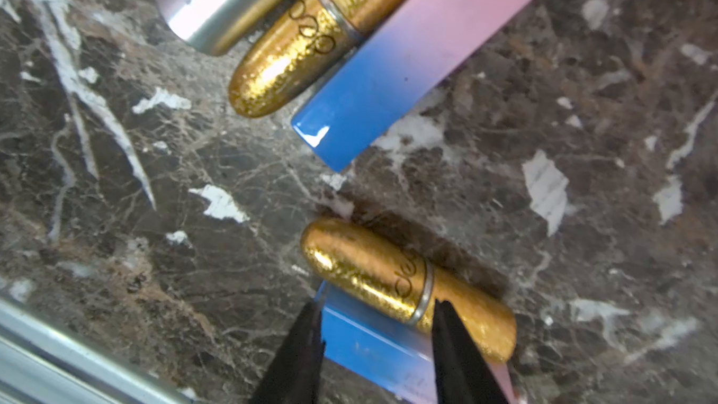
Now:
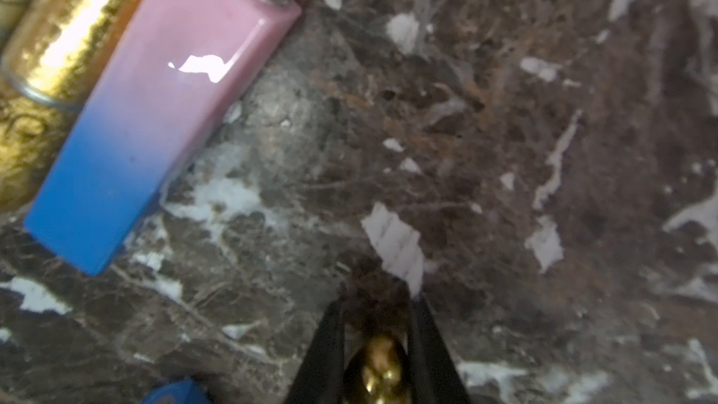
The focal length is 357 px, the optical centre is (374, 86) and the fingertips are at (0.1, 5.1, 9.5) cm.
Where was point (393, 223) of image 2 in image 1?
[548, 169]
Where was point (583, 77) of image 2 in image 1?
out of view
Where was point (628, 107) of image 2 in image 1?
out of view
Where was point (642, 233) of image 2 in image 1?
out of view
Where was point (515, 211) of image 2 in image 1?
[651, 169]
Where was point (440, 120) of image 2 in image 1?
[608, 86]
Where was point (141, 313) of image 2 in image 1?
[310, 228]
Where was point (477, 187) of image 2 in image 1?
[624, 145]
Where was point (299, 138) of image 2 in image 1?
[489, 89]
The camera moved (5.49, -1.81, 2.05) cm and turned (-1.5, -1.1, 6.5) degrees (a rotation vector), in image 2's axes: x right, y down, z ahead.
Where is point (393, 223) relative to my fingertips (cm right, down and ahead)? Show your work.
Same point in image 1: (548, 169)
Lens distortion: small
With the camera's turn undone = (548, 169) rotated by (1.5, 1.1, -6.5) degrees = (563, 139)
Parallax in x = 563 - 393 = 170 px
Pixels from centre = 563 - 374 = 189 px
Depth = (focal length · move right - pixels from centre · move ahead) / parallax = (357 · 5.49 - 189 · 2.05) / 170 = (1959.93 - 387.45) / 170 = 1572.48 / 170 = 9.2 cm
Right of the camera ≈ 0.5 cm
Down from the camera ≈ 3.3 cm
From the fingertips = (right, down, depth) - fingertips = (0.5, 3.3, 9.2) - (0.1, 5.1, 9.5) = (0.4, -1.8, -0.3) cm
Between the fingers? maybe
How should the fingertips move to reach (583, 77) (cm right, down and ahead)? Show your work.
Same point in image 1: out of view, so can't triangulate
Depth ≈ 7.9 cm
Right of the camera = (x - centre x) · depth / focal length = (583 - 374) · 7.9 / 357 = 4.6 cm
Down from the camera = (y - centre y) · depth / focal length = (77 - 86) · 7.9 / 357 = -0.2 cm
From the fingertips = (right, down, depth) - fingertips = (4.6, -0.2, 7.9) - (0.1, 5.1, 9.5) = (4.5, -5.3, -1.6) cm
Between the fingers? no
